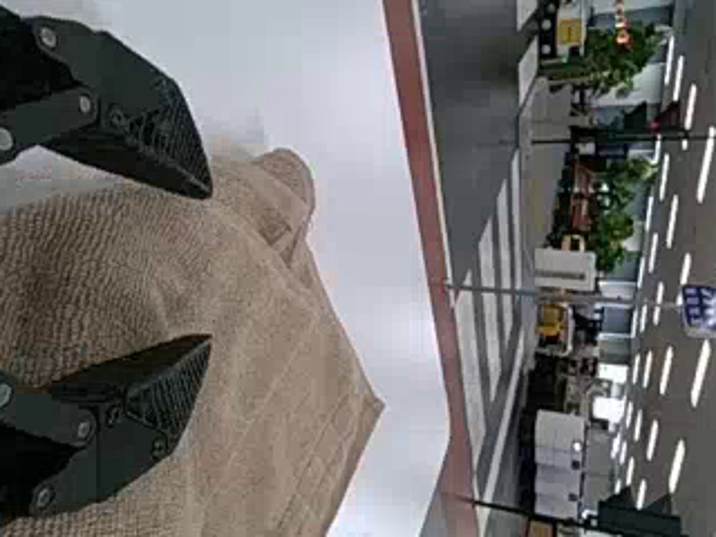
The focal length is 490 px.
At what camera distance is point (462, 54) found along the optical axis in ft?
12.044

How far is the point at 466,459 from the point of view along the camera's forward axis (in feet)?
15.605

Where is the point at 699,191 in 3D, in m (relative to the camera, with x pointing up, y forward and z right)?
(1.314, 7.869, 5.799)

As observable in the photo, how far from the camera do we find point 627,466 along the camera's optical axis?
374.35 inches

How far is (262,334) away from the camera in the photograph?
291 millimetres

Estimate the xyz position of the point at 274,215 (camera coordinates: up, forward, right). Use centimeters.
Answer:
(3.0, 27.7, -4.7)

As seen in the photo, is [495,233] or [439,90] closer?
[439,90]

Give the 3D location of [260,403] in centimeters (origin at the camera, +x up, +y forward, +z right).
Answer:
(-8.4, 30.4, -6.0)

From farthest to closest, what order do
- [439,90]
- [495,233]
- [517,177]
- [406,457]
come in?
[517,177] > [495,233] > [439,90] > [406,457]

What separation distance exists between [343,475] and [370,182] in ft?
0.842

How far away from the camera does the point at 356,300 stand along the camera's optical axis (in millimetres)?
440

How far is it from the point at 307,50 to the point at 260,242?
0.159 metres

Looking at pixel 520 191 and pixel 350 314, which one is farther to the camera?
pixel 520 191

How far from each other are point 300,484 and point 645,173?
13.930 meters

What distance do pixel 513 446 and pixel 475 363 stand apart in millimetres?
3515

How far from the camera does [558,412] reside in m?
7.795

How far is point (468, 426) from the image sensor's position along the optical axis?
4698 mm

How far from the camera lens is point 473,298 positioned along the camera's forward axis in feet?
14.481

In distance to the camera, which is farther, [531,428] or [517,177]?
[531,428]

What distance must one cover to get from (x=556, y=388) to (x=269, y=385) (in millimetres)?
9126

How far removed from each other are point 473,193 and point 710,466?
486.5 cm

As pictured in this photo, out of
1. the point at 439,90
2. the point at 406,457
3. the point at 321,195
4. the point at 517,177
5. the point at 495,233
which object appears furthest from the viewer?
the point at 517,177

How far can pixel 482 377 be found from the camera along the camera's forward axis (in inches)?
200.08
